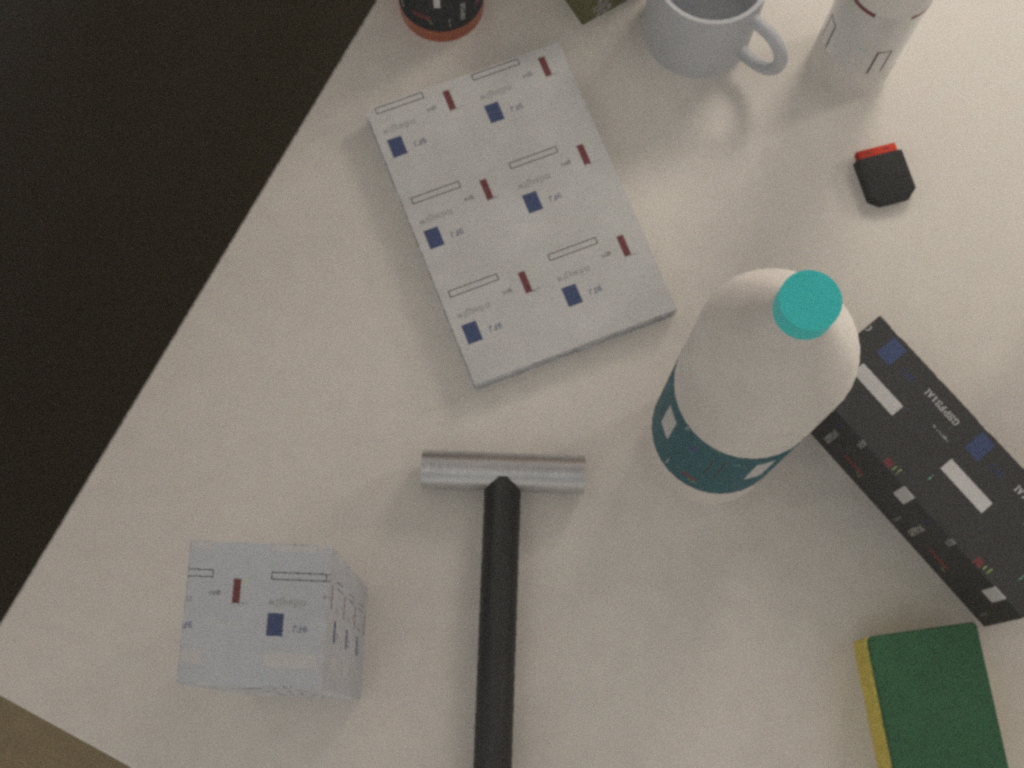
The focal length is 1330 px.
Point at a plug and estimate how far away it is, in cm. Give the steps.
Location: (883, 175)
Edges: (874, 147), (894, 203)
Apparent size = sqrt((894 - 874)**2 + (203 - 147)**2) = 59 px
Physical size ~ 4.5 cm
Depth = focal length * physical size / apparent size = 1330 * 4.5 / 59 = 101.4 cm
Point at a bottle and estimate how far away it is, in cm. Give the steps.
Location: (751, 382)
Edges: (693, 326), (804, 437)
Apparent size = sqrt((804 - 693)**2 + (437 - 326)**2) = 157 px
Physical size ~ 8.5 cm
Depth = focal length * physical size / apparent size = 1330 * 8.5 / 157 = 72.0 cm
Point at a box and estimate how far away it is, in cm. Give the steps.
Location: (933, 474)
Edges: (889, 521), (988, 431)
Apparent size = sqrt((988 - 889)**2 + (521 - 431)**2) = 134 px
Physical size ~ 9.1 cm
Depth = focal length * physical size / apparent size = 1330 * 9.1 / 134 = 90.3 cm
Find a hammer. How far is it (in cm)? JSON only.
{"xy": [499, 570], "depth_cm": 87.5}
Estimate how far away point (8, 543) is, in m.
1.206
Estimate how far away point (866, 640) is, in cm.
85.9
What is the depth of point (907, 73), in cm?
99.9
